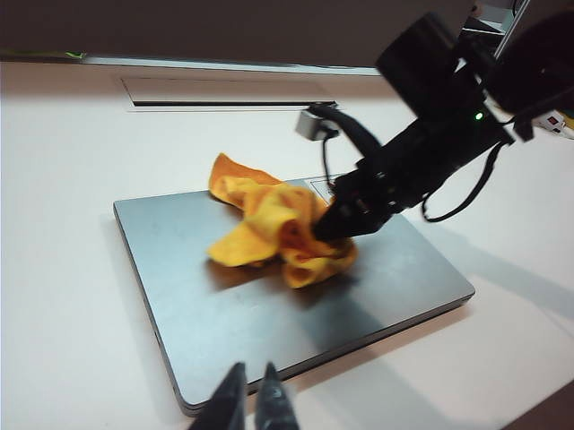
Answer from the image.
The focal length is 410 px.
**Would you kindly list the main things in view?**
Robot arm, cloth, flat laptop-like object, table, gripper tips.

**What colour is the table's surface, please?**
White.

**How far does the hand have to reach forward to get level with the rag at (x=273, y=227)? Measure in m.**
0.263 metres

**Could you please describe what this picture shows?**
A black robot arm is pressing or holding a crumpled cloth on a flat, closed laptop-like object that rests on a white table.

